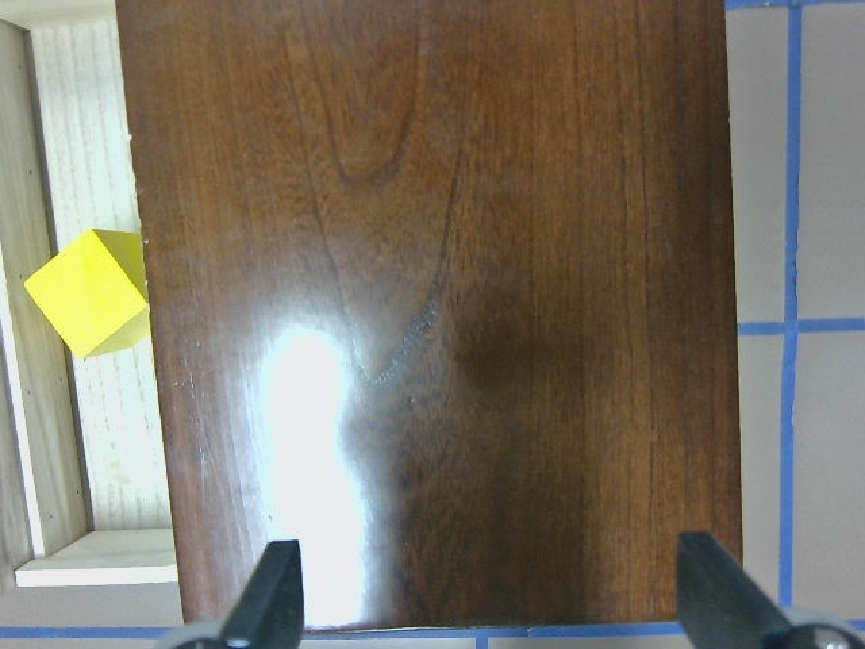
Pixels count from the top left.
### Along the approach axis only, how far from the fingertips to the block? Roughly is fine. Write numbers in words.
seventeen centimetres

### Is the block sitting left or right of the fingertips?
left

